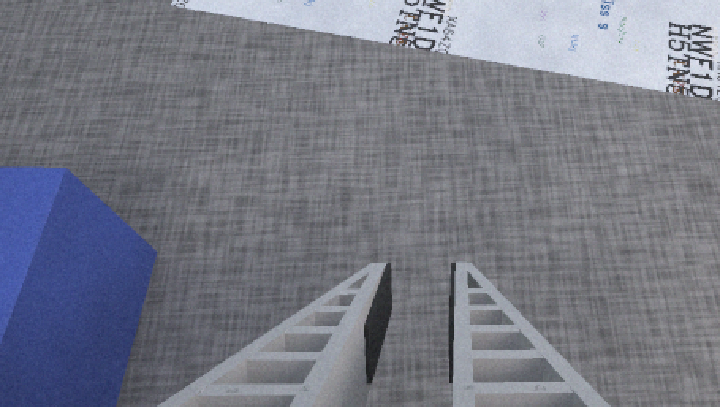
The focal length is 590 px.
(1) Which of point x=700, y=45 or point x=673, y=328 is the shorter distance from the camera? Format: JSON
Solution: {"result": "point x=673, y=328"}
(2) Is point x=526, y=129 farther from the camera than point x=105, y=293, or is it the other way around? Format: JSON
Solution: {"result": "point x=526, y=129"}
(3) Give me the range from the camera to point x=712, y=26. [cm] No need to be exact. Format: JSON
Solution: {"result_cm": 26}
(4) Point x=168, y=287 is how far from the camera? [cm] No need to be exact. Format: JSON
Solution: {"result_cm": 23}
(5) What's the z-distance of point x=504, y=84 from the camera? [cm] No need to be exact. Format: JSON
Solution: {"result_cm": 26}
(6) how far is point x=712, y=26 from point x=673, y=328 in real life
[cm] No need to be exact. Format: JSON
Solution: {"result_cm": 16}
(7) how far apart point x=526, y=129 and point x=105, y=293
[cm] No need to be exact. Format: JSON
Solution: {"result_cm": 17}
